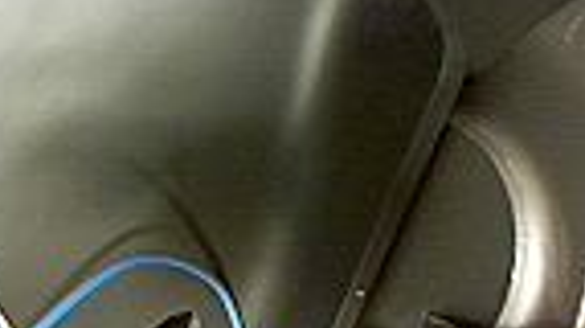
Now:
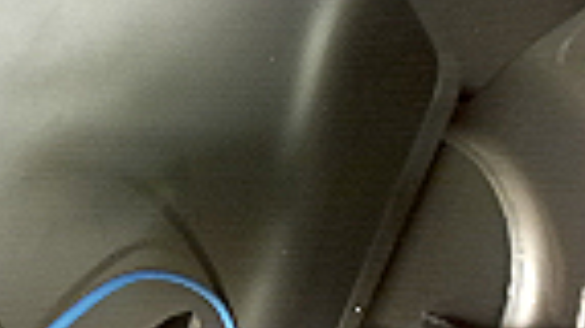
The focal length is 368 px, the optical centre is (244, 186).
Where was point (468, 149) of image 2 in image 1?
[473, 133]
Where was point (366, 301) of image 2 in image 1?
[367, 287]
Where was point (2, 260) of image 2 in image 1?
[3, 245]
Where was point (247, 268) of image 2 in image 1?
[248, 255]
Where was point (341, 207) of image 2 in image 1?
[343, 193]
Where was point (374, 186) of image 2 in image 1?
[376, 171]
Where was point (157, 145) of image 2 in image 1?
[157, 130]
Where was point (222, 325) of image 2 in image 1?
[227, 315]
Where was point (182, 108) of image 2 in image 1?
[182, 93]
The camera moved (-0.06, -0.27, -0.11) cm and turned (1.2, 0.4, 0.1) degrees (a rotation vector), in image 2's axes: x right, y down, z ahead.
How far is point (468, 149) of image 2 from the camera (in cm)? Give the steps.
In image 1: (473, 133)
Lens distortion: small
With the camera's turn undone = (473, 133) rotated by (-1.2, -0.4, -0.1) degrees = (469, 141)
Disparity in y = 141 - 149 = -8 px, too small to triangulate
Estimated depth ≈ 12.6 cm
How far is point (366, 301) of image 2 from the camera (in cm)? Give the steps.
In image 1: (367, 287)
Lens distortion: small
With the camera's turn undone = (367, 287) rotated by (-1.2, -0.4, -0.1) degrees = (365, 295)
Disparity in y = 295 - 301 = -6 px, too small to triangulate
Estimated depth ≈ 15.1 cm
